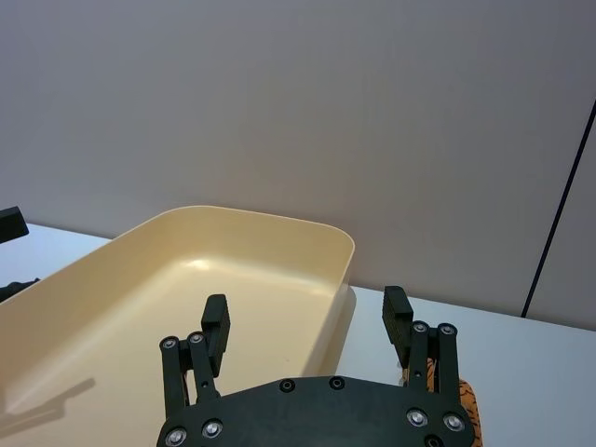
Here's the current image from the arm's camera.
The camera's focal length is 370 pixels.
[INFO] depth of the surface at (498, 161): 0.351 meters
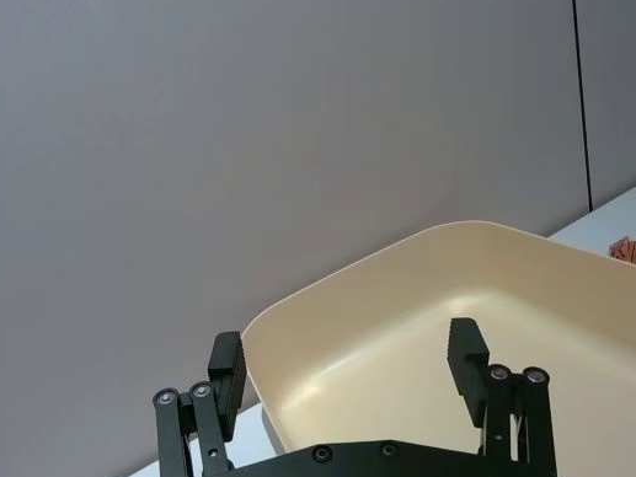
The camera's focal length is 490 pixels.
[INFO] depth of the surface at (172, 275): 0.366 meters
